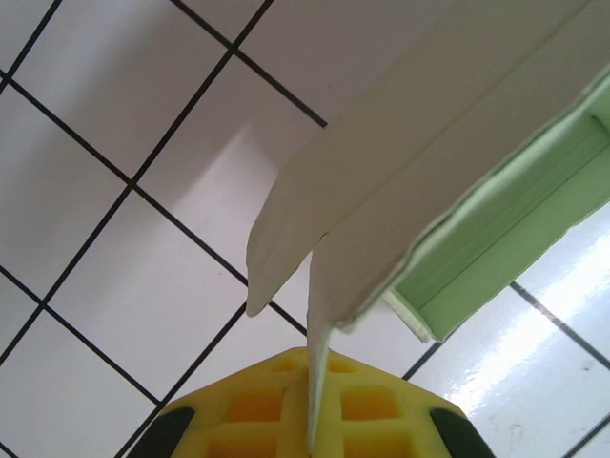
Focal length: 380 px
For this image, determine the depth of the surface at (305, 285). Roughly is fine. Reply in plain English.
About 9 inches from the camera.
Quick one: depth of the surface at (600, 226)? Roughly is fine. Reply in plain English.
Around 8 inches.
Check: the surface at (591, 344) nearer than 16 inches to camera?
Yes
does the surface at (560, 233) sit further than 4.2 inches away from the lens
Yes
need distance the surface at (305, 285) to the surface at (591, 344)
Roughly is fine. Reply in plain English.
It's about 7 inches.
